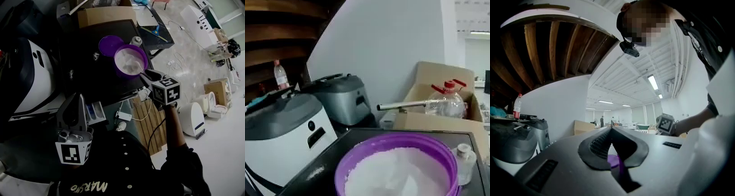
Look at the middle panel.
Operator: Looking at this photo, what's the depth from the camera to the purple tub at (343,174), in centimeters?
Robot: 18.2
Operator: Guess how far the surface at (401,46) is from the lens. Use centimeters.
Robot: 133.2
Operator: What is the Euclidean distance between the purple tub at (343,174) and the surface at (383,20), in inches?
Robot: 56.8
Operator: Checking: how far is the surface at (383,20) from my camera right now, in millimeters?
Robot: 1314
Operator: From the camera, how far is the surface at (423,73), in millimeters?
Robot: 1228
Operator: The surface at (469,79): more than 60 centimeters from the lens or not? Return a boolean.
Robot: true
